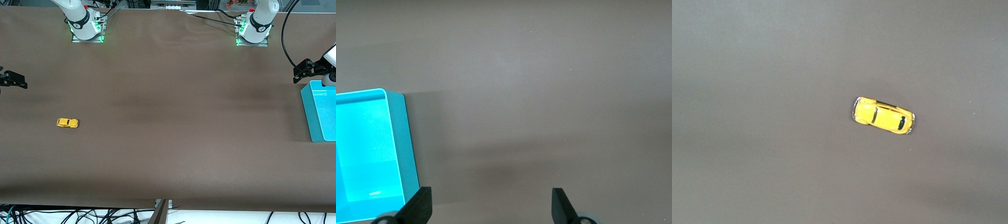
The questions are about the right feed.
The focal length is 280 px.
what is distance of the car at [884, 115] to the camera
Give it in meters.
0.495 meters
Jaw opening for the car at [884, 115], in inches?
1.7 inches
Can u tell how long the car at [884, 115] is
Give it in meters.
0.114 meters
